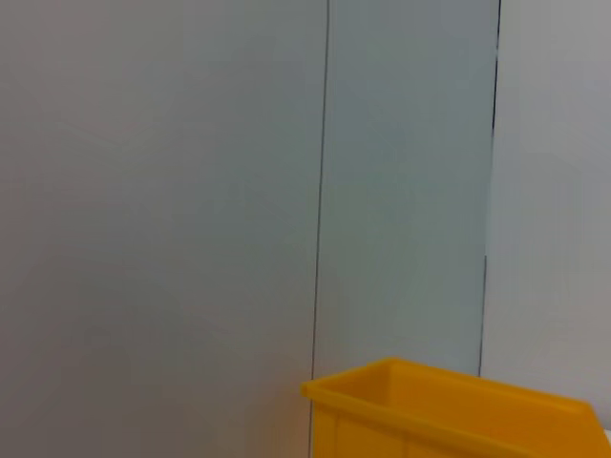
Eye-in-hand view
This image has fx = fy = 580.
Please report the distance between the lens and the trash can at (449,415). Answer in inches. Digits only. 21.1
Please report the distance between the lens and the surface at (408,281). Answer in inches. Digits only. 27.7
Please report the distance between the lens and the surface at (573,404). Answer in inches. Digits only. 18.5
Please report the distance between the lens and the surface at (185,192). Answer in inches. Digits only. 17.2
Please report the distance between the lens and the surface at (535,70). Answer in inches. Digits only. 33.3
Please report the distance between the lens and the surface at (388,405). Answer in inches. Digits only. 22.6
